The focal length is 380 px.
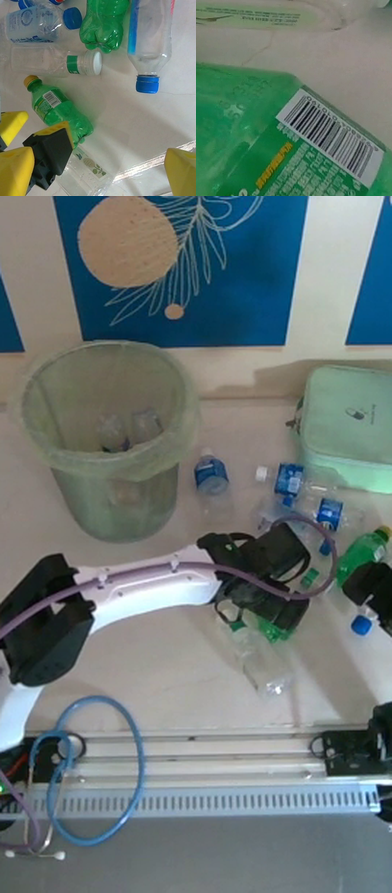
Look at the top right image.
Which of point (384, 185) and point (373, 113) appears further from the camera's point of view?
point (373, 113)

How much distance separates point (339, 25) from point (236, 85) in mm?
44

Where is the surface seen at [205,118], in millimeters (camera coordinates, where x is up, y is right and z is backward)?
(-6, -24, -104)

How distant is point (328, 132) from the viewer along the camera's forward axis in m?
0.10

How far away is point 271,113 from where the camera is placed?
100mm

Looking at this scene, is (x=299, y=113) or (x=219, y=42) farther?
(x=219, y=42)

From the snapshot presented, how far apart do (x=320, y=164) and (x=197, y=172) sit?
0.105ft

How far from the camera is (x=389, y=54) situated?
0.16 m

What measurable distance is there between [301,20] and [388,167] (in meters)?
0.06

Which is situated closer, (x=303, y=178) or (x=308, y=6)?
(x=303, y=178)

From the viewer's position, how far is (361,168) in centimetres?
10.0

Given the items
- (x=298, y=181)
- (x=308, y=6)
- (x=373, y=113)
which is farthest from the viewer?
(x=373, y=113)

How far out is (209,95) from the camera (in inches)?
4.24

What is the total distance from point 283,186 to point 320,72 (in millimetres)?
72

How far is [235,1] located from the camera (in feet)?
0.38

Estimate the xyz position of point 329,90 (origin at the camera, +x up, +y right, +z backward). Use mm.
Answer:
(3, 15, -155)

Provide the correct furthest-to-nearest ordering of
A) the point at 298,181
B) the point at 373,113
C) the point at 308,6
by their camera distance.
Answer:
the point at 373,113 → the point at 308,6 → the point at 298,181

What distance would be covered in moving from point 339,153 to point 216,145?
32mm

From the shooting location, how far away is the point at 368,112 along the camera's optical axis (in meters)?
0.15

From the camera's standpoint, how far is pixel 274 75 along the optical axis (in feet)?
0.37

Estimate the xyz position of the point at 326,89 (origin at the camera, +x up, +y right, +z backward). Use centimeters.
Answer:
(0.3, 1.3, -15.5)

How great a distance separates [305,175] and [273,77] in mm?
33

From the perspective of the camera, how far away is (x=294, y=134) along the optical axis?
0.10 m
